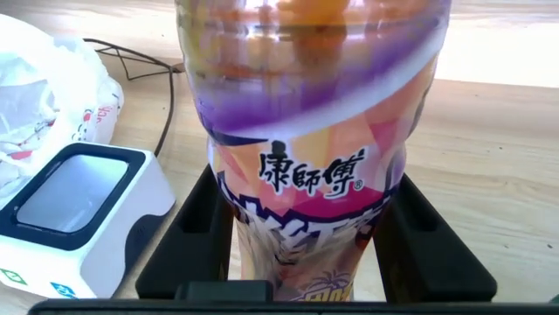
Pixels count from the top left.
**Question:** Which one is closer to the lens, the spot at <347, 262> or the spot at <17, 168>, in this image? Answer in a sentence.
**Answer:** For the spot at <347, 262> versus the spot at <17, 168>, closer to the camera is the spot at <347, 262>.

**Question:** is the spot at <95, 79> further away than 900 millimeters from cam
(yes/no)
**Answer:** No

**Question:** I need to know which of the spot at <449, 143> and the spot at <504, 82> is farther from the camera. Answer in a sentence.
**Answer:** Ranking the spot at <449, 143> and the spot at <504, 82> by depth, the farther comes out as the spot at <504, 82>.

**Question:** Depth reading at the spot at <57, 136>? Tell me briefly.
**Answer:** The camera depth at the spot at <57, 136> is 328 millimeters.

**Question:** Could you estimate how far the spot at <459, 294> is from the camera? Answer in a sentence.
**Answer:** By my estimate, the spot at <459, 294> is 65 millimeters from the camera.

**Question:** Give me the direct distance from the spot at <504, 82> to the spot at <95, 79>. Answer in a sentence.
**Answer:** The spot at <95, 79> lies at a distance from the spot at <504, 82> of about 575 millimeters.

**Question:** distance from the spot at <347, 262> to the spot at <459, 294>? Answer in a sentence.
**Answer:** The direct distance between the spot at <347, 262> and the spot at <459, 294> works out to 37 millimeters.

